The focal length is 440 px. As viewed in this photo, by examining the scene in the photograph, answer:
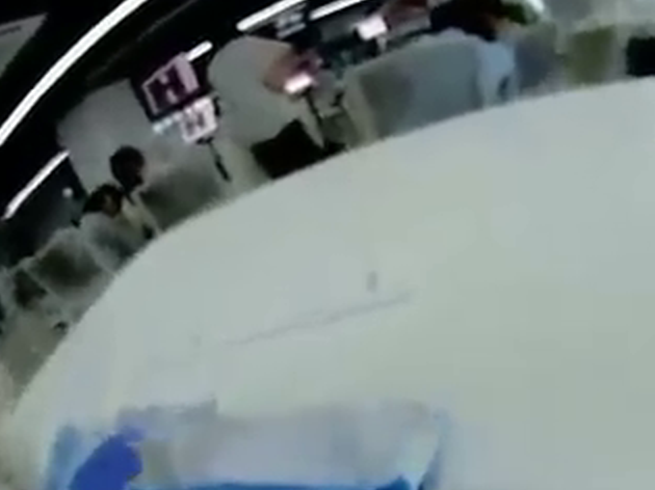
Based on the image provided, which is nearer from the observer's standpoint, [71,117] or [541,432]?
[541,432]

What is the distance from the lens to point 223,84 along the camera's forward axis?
8.689 feet

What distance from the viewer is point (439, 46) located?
1288 millimetres

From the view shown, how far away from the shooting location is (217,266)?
2.067ft

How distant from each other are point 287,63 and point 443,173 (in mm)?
2375

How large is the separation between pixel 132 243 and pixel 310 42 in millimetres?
1911

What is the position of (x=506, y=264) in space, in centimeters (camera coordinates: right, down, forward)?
(13.4, 1.2, 31.3)

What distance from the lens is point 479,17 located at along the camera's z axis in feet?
4.818

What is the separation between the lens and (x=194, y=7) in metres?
4.848

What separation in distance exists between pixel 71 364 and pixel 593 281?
0.717 metres

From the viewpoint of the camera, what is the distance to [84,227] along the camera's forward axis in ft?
6.334

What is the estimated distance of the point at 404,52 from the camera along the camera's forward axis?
51.40 inches

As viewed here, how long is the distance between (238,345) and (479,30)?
152.8 cm

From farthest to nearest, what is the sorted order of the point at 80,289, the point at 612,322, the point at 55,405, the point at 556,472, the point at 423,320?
1. the point at 80,289
2. the point at 55,405
3. the point at 423,320
4. the point at 612,322
5. the point at 556,472

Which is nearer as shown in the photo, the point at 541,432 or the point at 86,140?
the point at 541,432

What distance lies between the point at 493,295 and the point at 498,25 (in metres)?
1.586

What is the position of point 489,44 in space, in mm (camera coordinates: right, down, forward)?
(507, -710, 1328)

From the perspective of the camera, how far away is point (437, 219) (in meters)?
0.438

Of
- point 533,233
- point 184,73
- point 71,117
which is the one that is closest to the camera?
point 533,233

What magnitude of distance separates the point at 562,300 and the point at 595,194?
0.161m

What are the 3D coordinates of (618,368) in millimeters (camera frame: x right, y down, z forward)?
(149, 60, 184)

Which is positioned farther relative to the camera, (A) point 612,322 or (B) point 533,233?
(B) point 533,233

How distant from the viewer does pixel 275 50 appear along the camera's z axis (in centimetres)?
254.4
